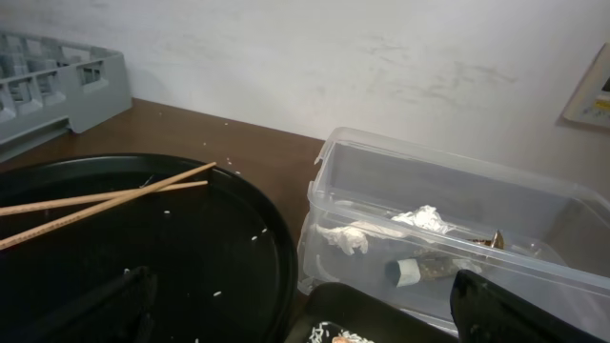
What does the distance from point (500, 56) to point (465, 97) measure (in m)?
0.079

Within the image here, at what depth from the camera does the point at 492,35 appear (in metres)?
0.483

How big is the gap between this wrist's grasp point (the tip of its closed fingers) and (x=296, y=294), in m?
0.203

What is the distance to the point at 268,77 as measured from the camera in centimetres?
58.8

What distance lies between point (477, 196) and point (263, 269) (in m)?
0.288

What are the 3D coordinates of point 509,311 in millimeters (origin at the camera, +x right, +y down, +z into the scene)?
(47, 32, 69)

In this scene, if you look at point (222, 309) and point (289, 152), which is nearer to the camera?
point (222, 309)

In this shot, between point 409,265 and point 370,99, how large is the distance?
38.1 cm

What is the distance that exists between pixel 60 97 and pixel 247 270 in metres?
0.393

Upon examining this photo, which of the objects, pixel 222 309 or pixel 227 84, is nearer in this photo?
pixel 222 309

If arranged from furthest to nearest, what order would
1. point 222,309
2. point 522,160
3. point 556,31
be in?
point 522,160 → point 556,31 → point 222,309

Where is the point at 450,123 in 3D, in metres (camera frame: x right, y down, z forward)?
(0.270, -0.086, 0.563)

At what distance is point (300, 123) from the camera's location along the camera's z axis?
0.620 meters

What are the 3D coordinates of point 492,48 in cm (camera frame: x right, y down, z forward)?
(30.5, -19.6, 49.1)

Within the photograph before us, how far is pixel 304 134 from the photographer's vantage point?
62.9 cm

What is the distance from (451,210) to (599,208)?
0.151m

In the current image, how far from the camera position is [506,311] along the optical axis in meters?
0.070

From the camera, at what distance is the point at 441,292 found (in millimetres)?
253

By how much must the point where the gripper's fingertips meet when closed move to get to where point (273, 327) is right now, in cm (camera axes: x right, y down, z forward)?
(-2.3, 9.2, 15.4)

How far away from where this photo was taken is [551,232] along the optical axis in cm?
39.6

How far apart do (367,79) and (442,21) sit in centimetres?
14.6

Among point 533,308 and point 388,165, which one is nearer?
point 533,308

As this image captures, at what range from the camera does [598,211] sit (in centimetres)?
34.2

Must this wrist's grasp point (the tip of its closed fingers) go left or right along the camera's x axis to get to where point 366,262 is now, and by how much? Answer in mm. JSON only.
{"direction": "right", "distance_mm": 57}

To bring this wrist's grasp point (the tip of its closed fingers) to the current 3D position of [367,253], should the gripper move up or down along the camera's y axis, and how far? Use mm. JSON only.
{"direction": "down", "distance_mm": 37}

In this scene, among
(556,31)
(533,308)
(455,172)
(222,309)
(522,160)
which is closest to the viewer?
(533,308)

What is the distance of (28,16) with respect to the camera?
62.5 cm
